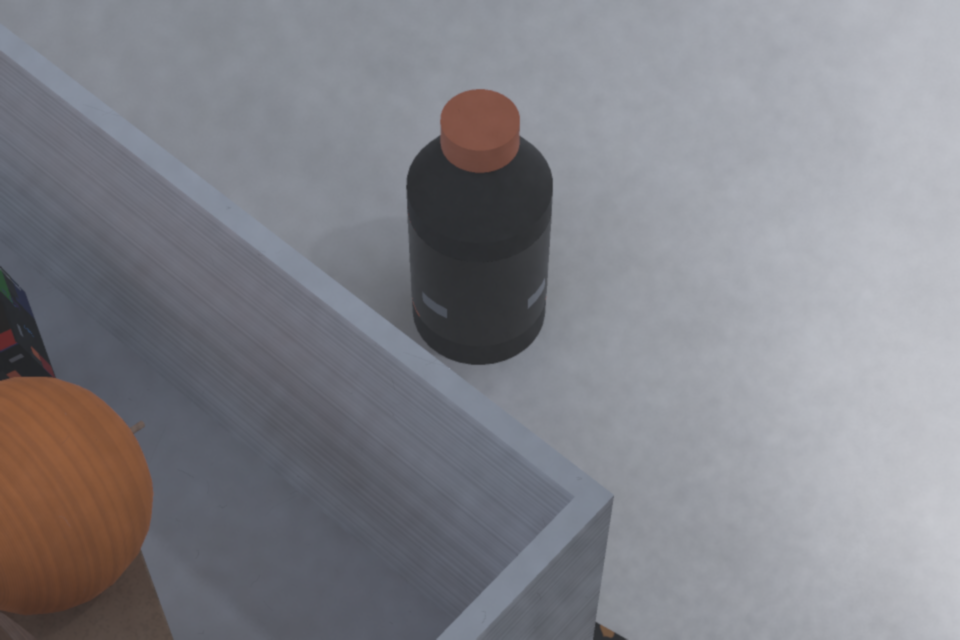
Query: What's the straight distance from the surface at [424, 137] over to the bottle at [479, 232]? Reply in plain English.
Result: Best guess: 156 millimeters.
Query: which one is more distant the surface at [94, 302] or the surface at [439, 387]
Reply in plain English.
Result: That would be the surface at [94, 302].
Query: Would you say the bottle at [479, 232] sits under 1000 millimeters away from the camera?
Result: yes
